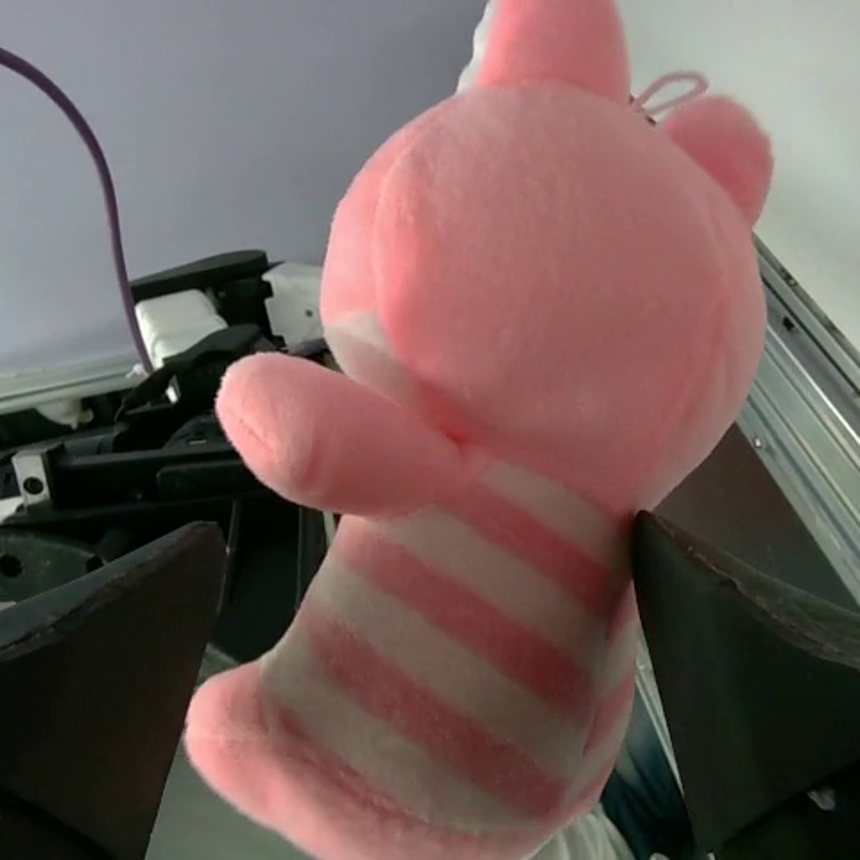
Is the pink toy less than 4.2 inches away from the gripper tips or not? (Y/N)
Answer:
Y
